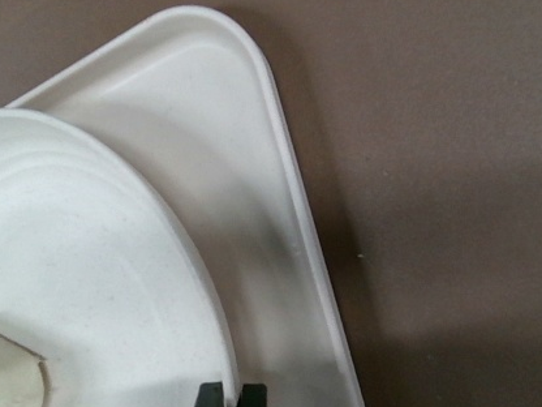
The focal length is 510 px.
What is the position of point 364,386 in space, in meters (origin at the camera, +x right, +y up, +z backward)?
(0.029, -0.057, -0.155)

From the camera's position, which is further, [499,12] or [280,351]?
[280,351]

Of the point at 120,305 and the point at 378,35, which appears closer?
the point at 378,35

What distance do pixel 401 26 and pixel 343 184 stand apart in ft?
0.158

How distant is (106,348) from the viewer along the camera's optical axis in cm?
19.0

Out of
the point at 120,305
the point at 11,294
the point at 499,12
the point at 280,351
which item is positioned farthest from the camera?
the point at 11,294

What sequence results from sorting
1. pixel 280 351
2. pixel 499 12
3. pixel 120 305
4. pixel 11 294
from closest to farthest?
pixel 499 12 < pixel 280 351 < pixel 120 305 < pixel 11 294

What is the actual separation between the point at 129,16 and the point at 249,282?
0.109m

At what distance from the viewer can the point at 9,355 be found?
20.4cm

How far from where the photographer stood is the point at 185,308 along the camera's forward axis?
172 mm

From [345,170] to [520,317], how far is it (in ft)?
0.209

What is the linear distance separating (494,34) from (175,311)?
0.130m

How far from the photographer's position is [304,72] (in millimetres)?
160

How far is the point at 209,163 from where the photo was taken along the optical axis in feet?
0.569

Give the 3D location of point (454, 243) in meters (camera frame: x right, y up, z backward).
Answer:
(0.051, -0.011, -0.141)

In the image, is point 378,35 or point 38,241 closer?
point 378,35

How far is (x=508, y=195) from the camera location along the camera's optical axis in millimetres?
135

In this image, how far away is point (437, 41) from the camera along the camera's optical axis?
0.142m

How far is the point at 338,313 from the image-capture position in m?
0.155

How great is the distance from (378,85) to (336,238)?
0.047m

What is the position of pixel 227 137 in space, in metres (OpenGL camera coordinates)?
(-0.015, 0.022, -0.170)

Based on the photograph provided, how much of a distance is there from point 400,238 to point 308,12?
0.246 feet

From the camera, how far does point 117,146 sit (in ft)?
0.627
